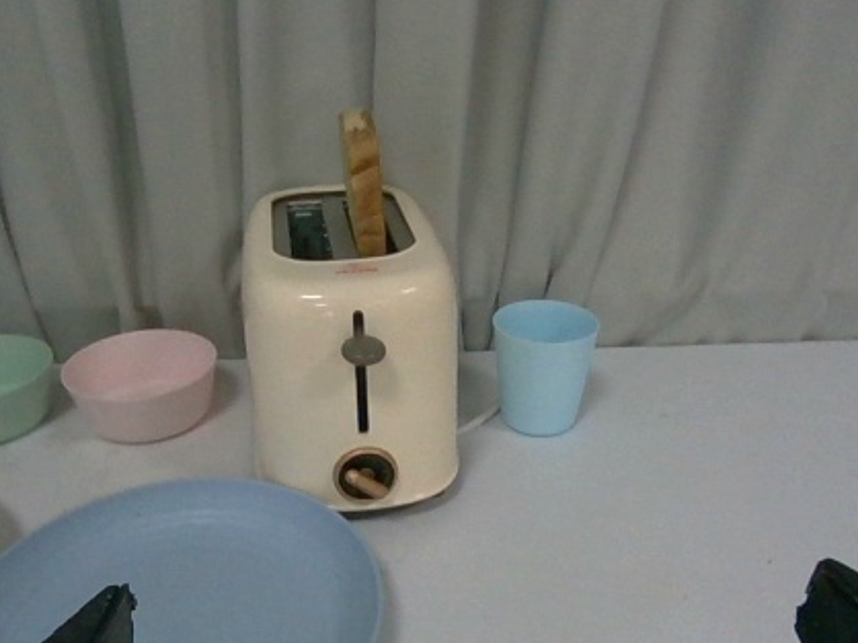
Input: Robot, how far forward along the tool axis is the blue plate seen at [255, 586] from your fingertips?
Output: 28.4 cm
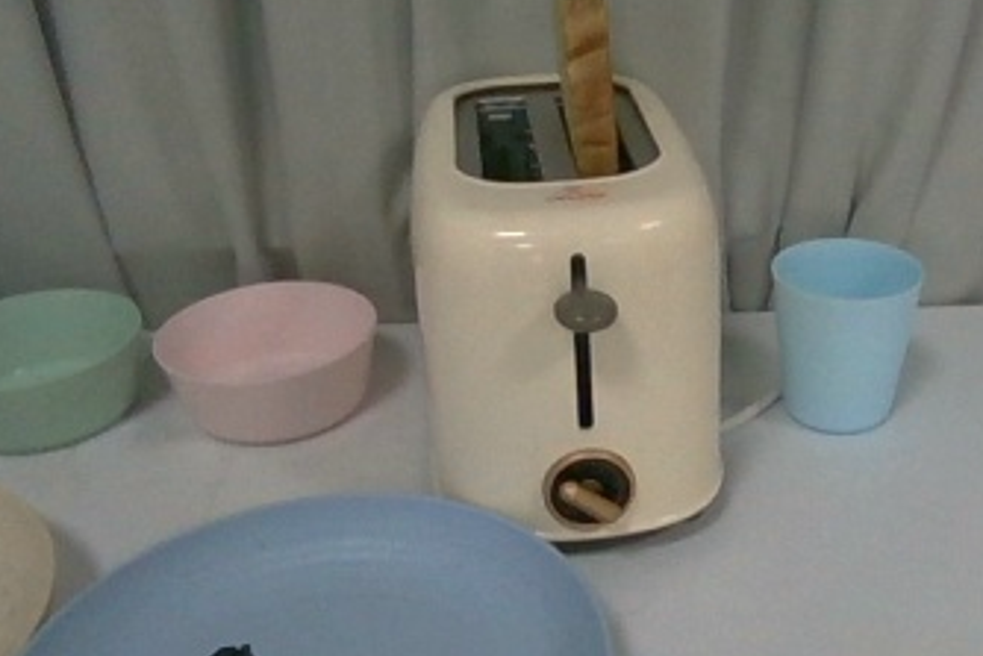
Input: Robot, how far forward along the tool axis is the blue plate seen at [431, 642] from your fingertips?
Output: 28.7 cm
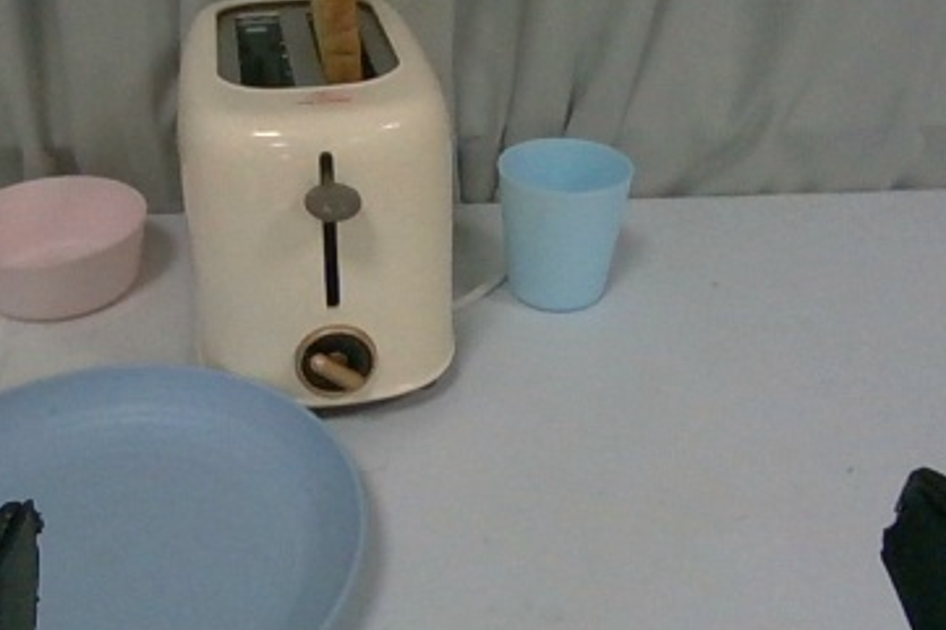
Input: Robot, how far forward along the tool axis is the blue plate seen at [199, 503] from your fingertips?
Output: 28.4 cm
